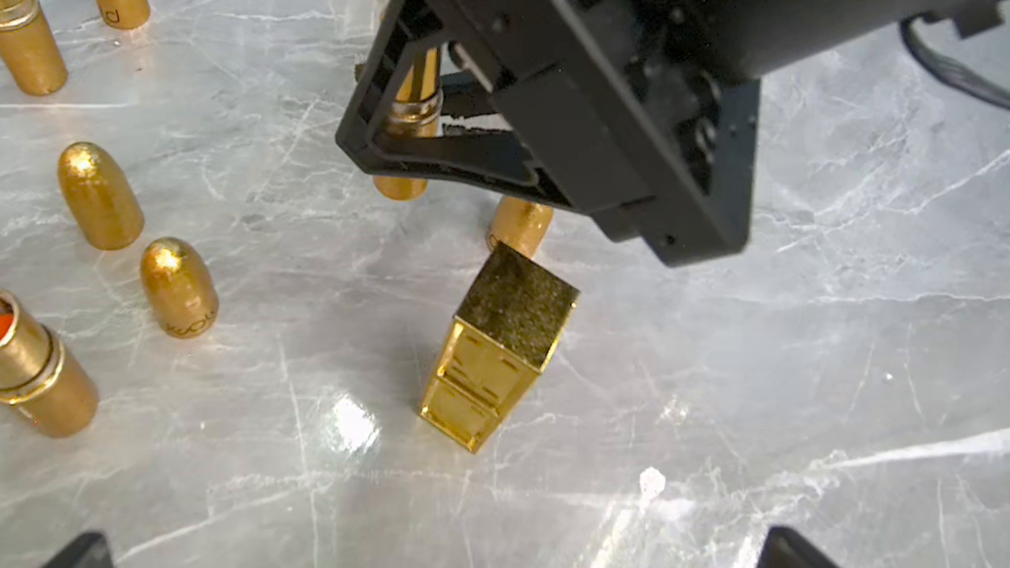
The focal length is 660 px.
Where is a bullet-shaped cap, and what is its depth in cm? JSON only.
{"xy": [93, 183], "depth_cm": 19.8}
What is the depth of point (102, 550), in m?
0.09
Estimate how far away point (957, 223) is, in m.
0.28
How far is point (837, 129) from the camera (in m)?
0.30
